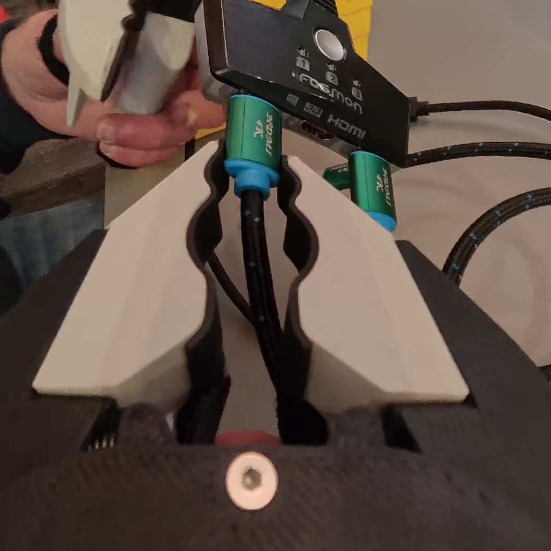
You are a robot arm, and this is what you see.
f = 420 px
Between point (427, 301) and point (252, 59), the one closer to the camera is point (427, 301).
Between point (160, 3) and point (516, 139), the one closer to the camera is point (160, 3).
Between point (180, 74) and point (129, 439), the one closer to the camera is point (129, 439).
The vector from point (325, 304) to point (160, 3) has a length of 18.7 cm.
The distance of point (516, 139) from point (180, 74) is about 27.5 cm.
